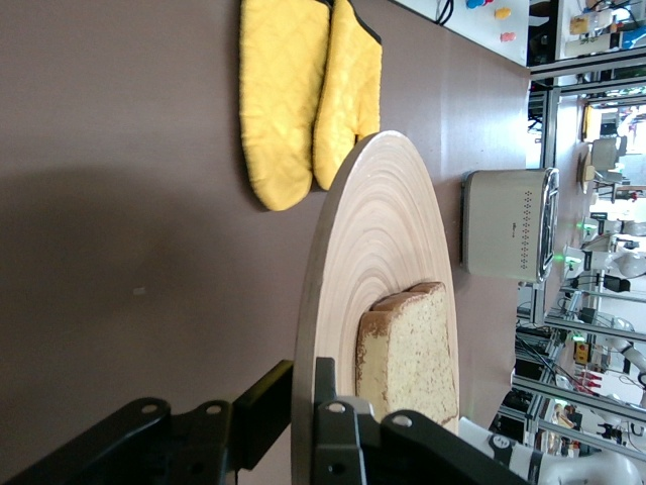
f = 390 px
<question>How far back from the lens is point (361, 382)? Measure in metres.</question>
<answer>0.226 metres</answer>
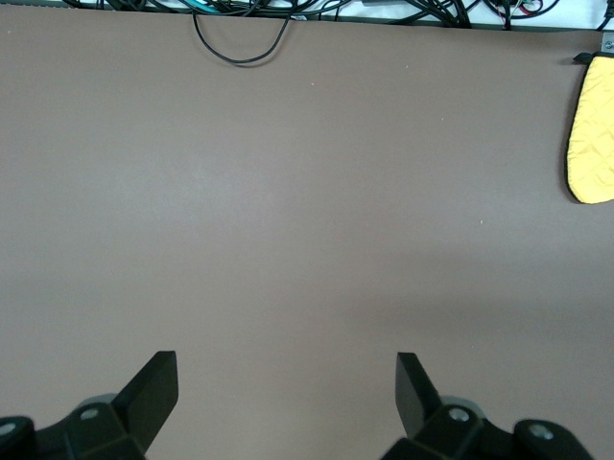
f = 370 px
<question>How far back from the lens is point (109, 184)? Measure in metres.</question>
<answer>0.623 metres</answer>
